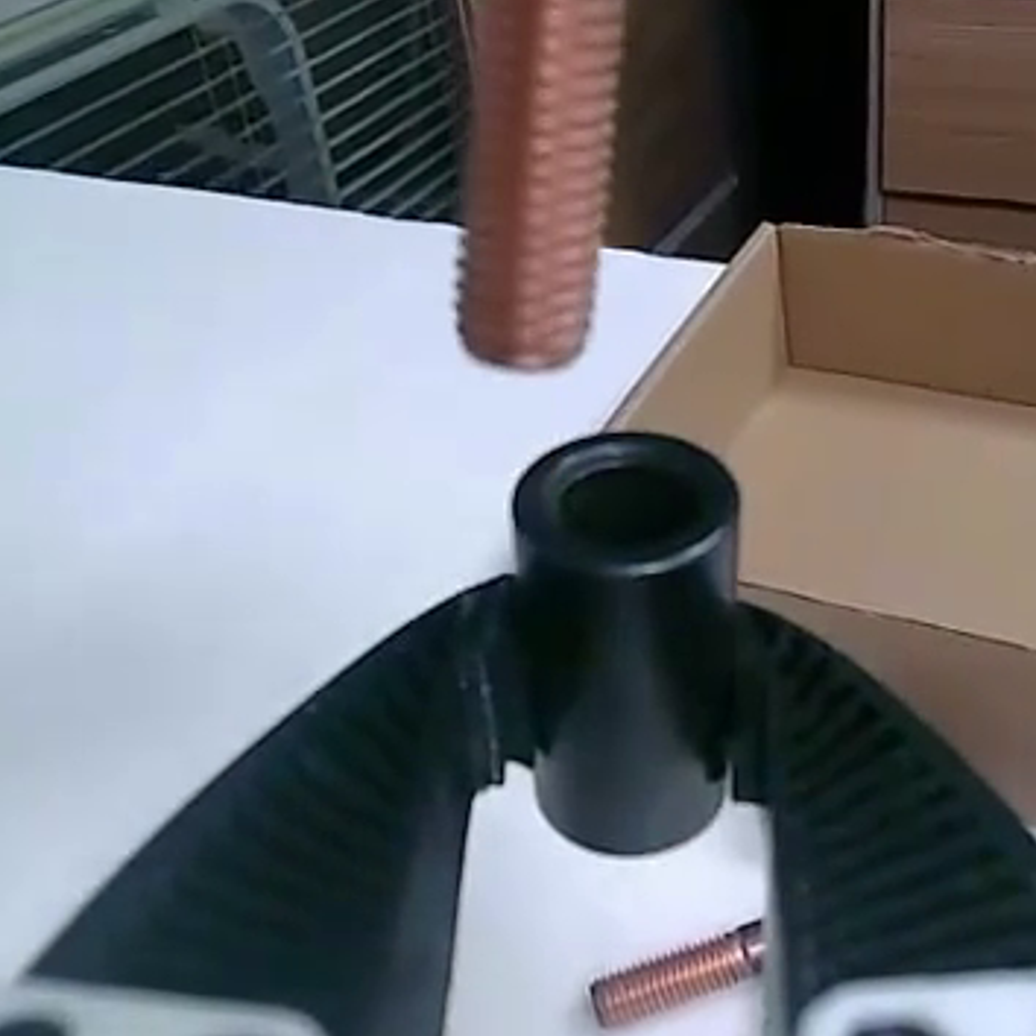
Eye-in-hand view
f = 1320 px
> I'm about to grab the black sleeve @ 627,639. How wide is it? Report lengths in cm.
approximately 2.1cm
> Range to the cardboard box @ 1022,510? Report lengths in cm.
approximately 35.8cm
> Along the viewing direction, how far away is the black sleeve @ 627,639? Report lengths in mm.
approximately 115mm
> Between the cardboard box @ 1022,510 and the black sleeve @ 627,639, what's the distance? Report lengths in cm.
approximately 26.2cm
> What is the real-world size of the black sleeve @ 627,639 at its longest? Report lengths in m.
approximately 0.042m
